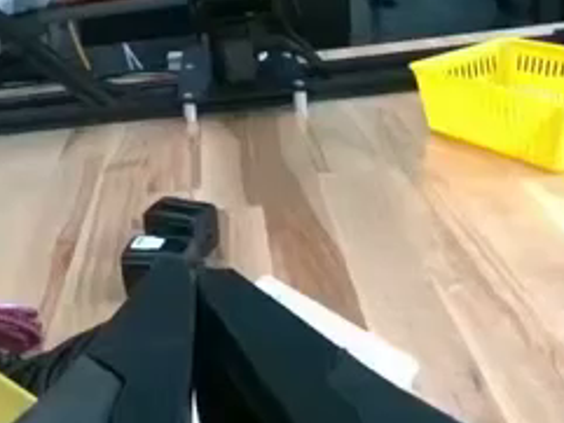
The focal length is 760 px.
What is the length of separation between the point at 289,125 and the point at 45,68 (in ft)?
0.84

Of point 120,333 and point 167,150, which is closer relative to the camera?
point 120,333

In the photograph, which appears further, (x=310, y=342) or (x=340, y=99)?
(x=340, y=99)

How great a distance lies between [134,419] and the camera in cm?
6.2

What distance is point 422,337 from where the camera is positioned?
418 mm

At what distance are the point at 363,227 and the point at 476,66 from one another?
0.827ft

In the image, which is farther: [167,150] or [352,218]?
[167,150]

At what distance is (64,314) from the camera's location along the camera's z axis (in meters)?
0.45

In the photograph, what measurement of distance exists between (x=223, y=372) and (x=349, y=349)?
328 mm

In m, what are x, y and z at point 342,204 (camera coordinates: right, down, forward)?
(0.041, -0.006, 0.566)

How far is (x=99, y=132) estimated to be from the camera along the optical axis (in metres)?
0.75

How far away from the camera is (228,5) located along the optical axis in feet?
2.40

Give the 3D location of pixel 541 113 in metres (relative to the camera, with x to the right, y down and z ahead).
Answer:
(0.181, -0.072, 0.585)

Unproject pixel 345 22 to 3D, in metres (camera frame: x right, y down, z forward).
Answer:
(0.083, -0.262, 1.070)

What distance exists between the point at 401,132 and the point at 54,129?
34.8 cm

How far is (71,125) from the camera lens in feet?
2.54

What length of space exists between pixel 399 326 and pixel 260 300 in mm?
344

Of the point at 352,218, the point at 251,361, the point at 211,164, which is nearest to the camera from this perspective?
the point at 251,361

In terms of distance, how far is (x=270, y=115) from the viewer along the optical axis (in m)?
0.76

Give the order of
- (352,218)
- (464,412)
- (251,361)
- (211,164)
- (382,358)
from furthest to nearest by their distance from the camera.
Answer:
(211,164), (352,218), (382,358), (464,412), (251,361)

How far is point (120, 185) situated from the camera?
0.62m

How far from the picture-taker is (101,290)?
471 mm

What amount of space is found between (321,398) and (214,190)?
537mm
